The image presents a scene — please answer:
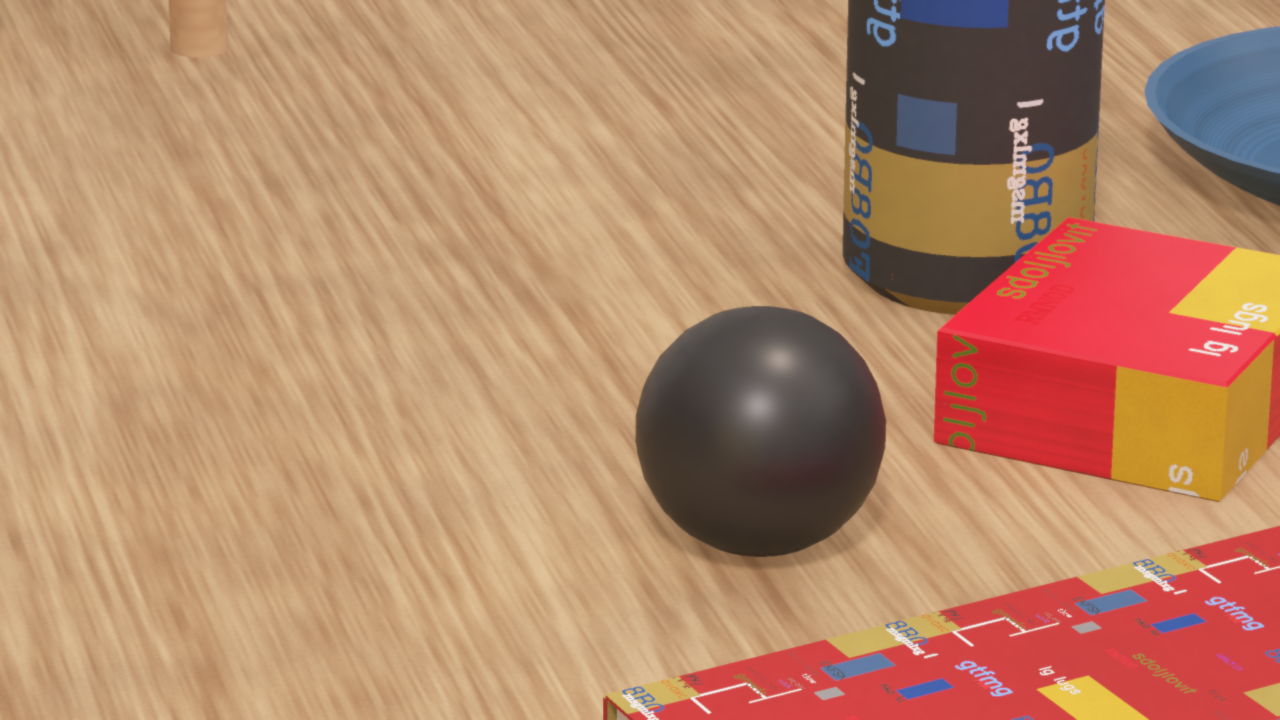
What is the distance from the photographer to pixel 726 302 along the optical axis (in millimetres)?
1115

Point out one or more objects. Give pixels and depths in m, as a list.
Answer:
- ball (760, 431): 0.943 m

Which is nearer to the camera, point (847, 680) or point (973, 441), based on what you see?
point (847, 680)

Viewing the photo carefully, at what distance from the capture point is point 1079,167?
1.099 meters

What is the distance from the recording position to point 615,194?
1.186 metres

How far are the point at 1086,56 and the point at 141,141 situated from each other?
289 millimetres

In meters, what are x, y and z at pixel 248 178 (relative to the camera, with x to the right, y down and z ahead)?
(-0.109, -0.051, 1.197)

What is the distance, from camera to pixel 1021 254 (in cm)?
109.6

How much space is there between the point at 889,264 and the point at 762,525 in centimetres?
16.8

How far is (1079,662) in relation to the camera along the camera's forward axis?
2.982 feet

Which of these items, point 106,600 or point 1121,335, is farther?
point 1121,335

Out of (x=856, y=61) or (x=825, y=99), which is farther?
(x=825, y=99)

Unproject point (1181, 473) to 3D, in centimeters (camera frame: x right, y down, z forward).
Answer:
(12.7, 2.7, 100.4)

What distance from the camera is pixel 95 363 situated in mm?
1077

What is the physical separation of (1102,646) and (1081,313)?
135 mm

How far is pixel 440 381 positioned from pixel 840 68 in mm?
258

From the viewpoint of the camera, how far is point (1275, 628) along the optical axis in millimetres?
924

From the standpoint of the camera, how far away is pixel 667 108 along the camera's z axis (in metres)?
1.250
